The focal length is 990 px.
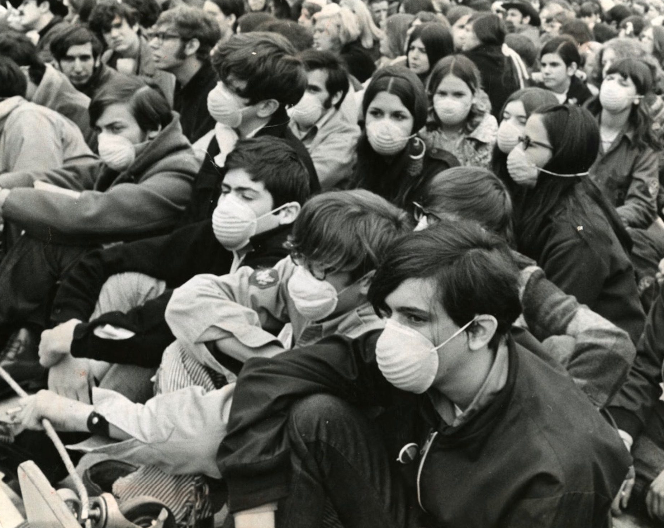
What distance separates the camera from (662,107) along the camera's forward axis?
20.0 ft

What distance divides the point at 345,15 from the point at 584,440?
233 inches

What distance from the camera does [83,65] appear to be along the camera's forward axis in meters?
6.53

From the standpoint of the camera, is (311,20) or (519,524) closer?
(519,524)

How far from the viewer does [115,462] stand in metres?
3.15

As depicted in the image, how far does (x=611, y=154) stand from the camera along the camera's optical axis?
5940 millimetres

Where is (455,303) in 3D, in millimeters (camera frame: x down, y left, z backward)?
(93, -293, -2355)

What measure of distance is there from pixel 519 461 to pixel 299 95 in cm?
243

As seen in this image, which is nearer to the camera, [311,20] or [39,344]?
[39,344]

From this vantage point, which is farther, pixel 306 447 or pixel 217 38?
pixel 217 38

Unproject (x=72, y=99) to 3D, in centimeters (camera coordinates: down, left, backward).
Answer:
(-99, 157, -598)

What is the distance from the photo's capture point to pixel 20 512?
11.3ft

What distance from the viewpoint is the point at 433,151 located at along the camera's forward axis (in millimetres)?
4432

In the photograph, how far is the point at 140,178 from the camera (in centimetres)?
429

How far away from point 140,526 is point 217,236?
3.88 feet

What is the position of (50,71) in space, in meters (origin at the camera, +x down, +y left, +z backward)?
(-1.16, 1.70, -5.99)

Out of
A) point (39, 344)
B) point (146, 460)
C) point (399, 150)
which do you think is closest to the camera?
point (146, 460)

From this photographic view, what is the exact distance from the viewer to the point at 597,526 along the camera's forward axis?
2343mm

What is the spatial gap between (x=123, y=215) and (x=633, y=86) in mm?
3356

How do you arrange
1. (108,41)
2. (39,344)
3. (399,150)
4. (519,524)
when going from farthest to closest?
(108,41)
(399,150)
(39,344)
(519,524)

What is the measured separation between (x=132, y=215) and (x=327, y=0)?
18.1 ft

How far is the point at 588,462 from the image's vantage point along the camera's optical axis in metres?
2.25

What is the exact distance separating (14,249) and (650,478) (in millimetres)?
2723
